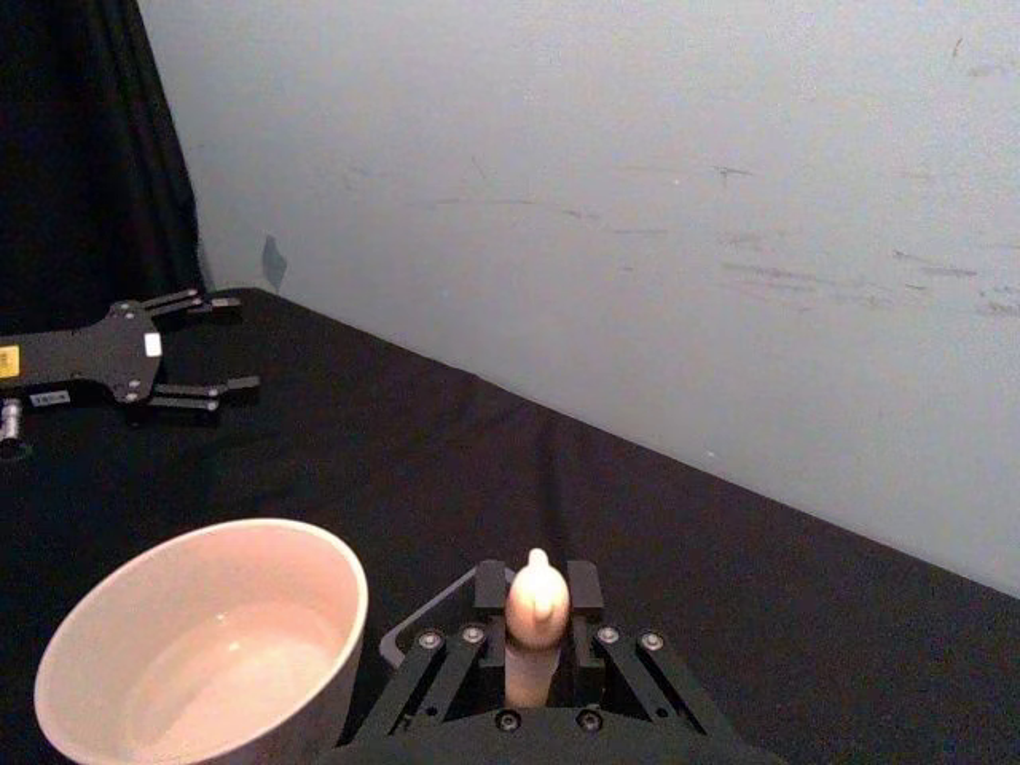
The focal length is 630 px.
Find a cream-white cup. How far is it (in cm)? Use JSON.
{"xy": [214, 652], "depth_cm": 31.8}
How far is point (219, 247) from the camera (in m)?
0.927
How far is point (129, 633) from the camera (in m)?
0.292
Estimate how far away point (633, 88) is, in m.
0.415
